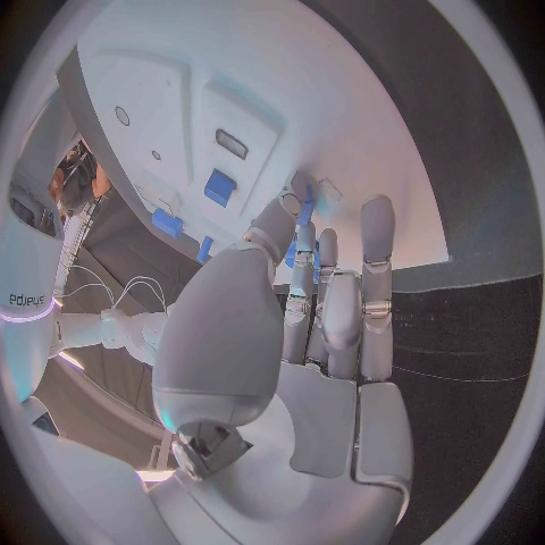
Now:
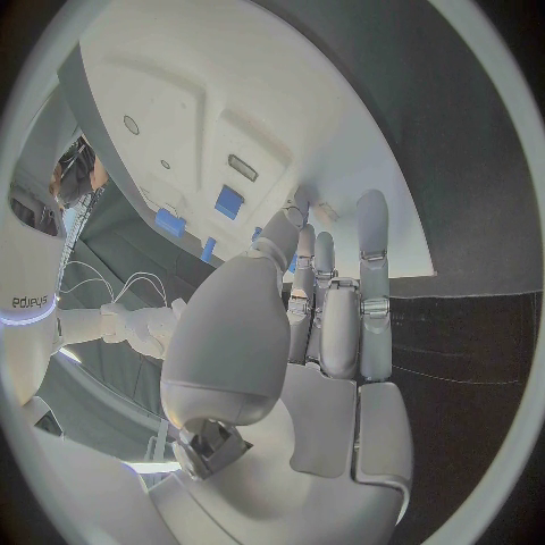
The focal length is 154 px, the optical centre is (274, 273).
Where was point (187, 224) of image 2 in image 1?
[185, 225]
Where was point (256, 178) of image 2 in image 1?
[246, 155]
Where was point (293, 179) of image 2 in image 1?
[288, 154]
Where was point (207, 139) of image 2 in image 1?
[194, 119]
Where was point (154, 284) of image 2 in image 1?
[154, 288]
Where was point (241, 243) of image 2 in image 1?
[235, 238]
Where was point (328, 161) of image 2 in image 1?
[325, 126]
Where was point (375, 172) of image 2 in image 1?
[379, 134]
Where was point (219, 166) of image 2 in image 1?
[207, 146]
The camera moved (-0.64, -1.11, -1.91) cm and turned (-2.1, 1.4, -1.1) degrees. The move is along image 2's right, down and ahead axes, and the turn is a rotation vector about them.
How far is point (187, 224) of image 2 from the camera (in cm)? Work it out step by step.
Match in image 1: (185, 225)
Lens distortion: too large to triangulate
Depth by eye ≈ 29.7 cm
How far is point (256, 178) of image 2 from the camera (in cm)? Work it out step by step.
Match in image 1: (246, 155)
Lens distortion: too large to triangulate
Depth by eye ≈ 11.3 cm
